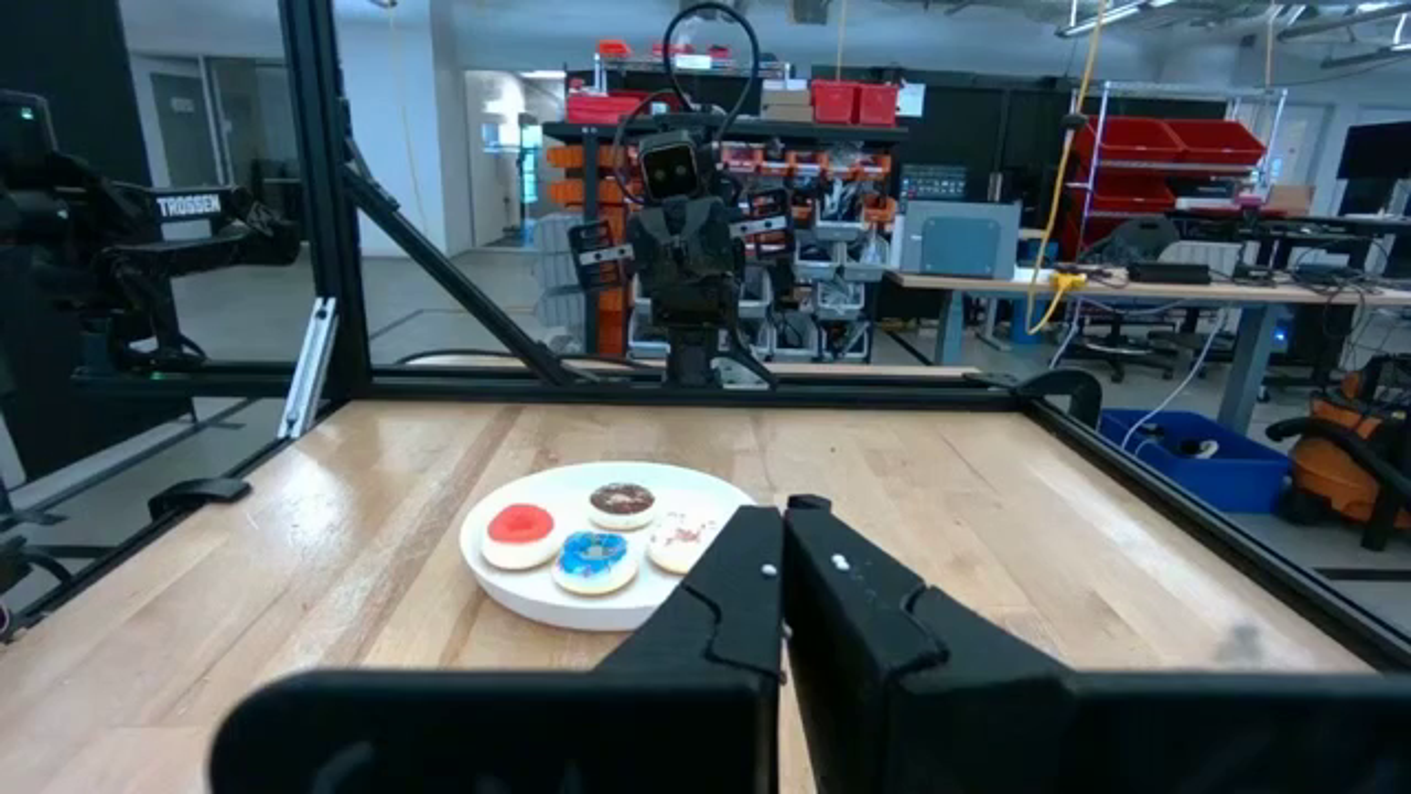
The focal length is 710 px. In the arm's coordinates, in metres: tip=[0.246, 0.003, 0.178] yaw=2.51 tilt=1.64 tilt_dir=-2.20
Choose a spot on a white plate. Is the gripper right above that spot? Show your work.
White plate: pixel (556, 488)
Where the gripper would land: below the picture
Error right in the picture ≈ -0.120 m
Error up in the picture ≈ 0.377 m
Picture right, in the arm's axes = (cos(yaw), sin(yaw)) = (cos(2.51), sin(2.51)) = (-0.807, 0.590)
Picture up, in the arm's axes = (-sin(yaw), cos(yaw)) = (-0.590, -0.807)
Move = error right · picture right + error up · picture up = -0.120 · (-0.807, 0.590) + 0.377 · (-0.590, -0.807) = (-0.126, -0.375) m
Target = tip + move = (0.246, 0.003) + (-0.126, -0.375) = (0.120, -0.372) m
Distance to move = √((-0.126)² + (-0.375)²) = 0.396 m
Lined up (within 0.02 m)? 0.396 ≥ 0.02, so no
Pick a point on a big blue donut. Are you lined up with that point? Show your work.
Big blue donut: pixel (596, 550)
Where the gripper would land: below the picture
Error right in the picture ≈ -0.077 m
Error up in the picture ≈ 0.291 m
Picture right, in the arm's axes = (cos(yaw), sin(yaw)) = (cos(2.51), sin(2.51)) = (-0.807, 0.590)
Picture up, in the arm's axes = (-sin(yaw), cos(yaw)) = (-0.590, -0.807)
Move = error right · picture right + error up · picture up = -0.077 · (-0.807, 0.590) + 0.291 · (-0.590, -0.807) = (-0.110, -0.280) m
Target = tip + move = (0.246, 0.003) + (-0.110, -0.280) = (0.136, -0.277) m
Distance to move = √((-0.110)² + (-0.280)²) = 0.301 m
Lined up (within 0.02 m)? 0.301 ≥ 0.02, so no
